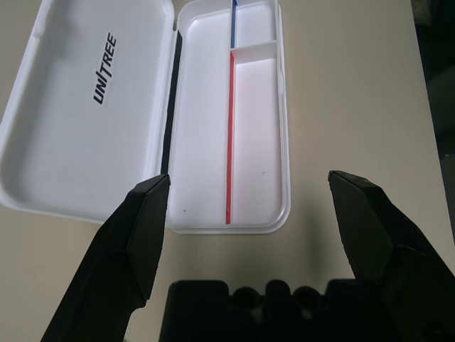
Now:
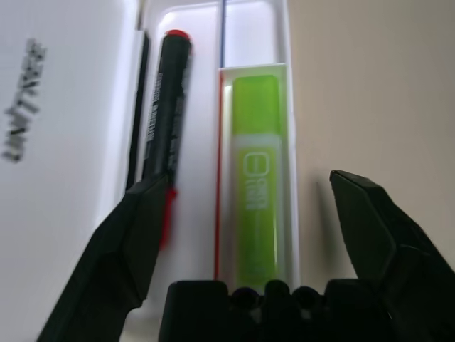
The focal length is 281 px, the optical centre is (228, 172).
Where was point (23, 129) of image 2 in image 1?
[104, 85]
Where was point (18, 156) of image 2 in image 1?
[101, 100]
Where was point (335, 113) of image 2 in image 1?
[317, 74]
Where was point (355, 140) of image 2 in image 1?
[332, 90]
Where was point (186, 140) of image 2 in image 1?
[208, 101]
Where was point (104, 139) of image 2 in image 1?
[151, 101]
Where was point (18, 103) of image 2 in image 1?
[101, 69]
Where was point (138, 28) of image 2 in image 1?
[174, 29]
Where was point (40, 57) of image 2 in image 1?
[113, 44]
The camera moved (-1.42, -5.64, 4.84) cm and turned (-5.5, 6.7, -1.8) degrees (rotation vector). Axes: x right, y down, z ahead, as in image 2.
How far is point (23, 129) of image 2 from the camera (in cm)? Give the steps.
Same point in image 1: (104, 85)
Lens distortion: small
With the camera's turn undone = (104, 85) rotated by (5.5, -6.7, 1.8) degrees = (60, 43)
Disparity in y = 43 − 129 = -86 px
Pixels from centre = 43 − 172 = -129 px
Depth = (focal length × move down − pixels from centre × move ahead) / disparity = (281 × (-5.64) − (-129) × 4.84) / (-86) = (-1584.84 − (-624.36)) / (-86) = -960.48 / (-86) = 11.2 cm
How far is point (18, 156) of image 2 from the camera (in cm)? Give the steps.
Same point in image 1: (101, 100)
Lens distortion: small
With the camera's turn undone = (101, 100) rotated by (5.5, -6.7, 1.8) degrees = (57, 60)
Disparity in y = 60 − 156 = -96 px
Pixels from centre = 60 − 172 = -112 px
Depth = (focal length × move down − pixels from centre × move ahead) / disparity = (281 × (-5.64) − (-112) × 4.84) / (-96) = (-1584.84 − (-542.08)) / (-96) = -1042.76 / (-96) = 10.9 cm
